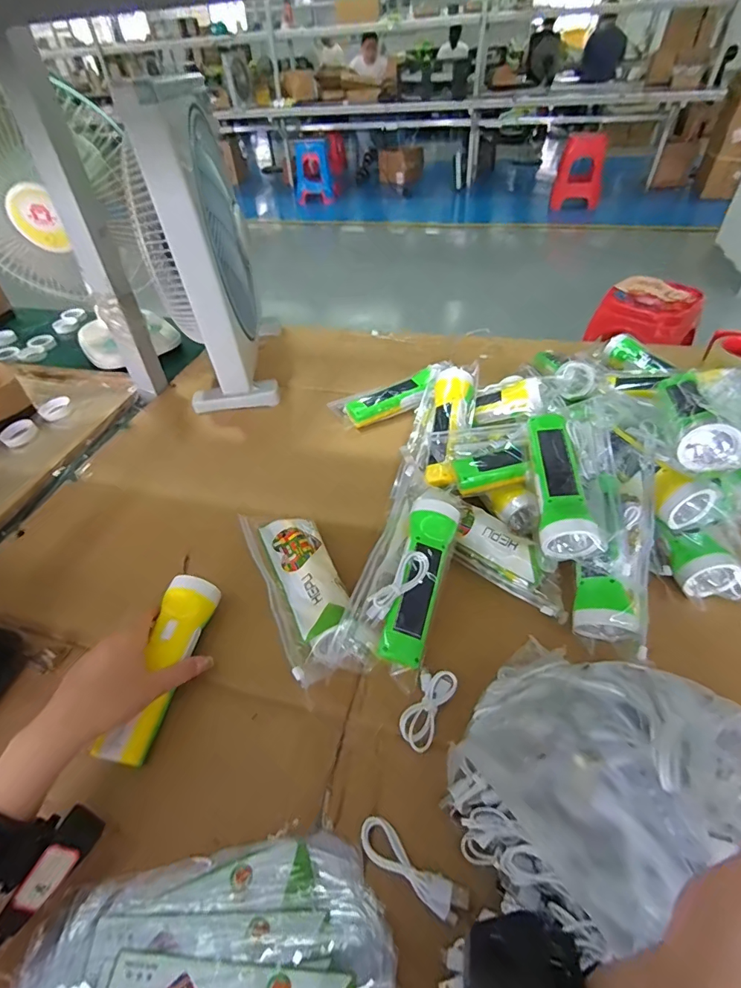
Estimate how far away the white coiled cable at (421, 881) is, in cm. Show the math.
Endpoints: (362, 825), (462, 914)
Actual span ≈ 9.8 cm
Span in the image = √((462 − 362)² + (914 − 825)²) = 134 px
Focal length ≈ 450 px
Depth = focal length × actual span ÷ span in the image = 450 × 9.8 ÷ 134 = 32.9 cm
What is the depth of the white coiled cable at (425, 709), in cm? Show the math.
Endpoints: (448, 671), (412, 750)
Actual span ≈ 7.8 cm
Span in the image = √((448 − 412)² + (750 − 671)²) = 87 px
Depth = focal length × actual span ÷ span in the image = 450 × 7.8 ÷ 87 = 40.3 cm
